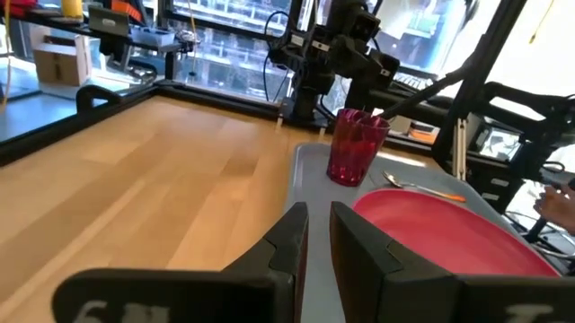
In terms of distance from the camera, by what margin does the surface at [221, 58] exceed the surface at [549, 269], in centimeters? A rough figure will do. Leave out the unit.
265
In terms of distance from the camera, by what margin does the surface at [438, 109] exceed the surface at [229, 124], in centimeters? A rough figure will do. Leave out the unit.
33
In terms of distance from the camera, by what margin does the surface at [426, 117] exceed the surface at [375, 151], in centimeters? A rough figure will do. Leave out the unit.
48
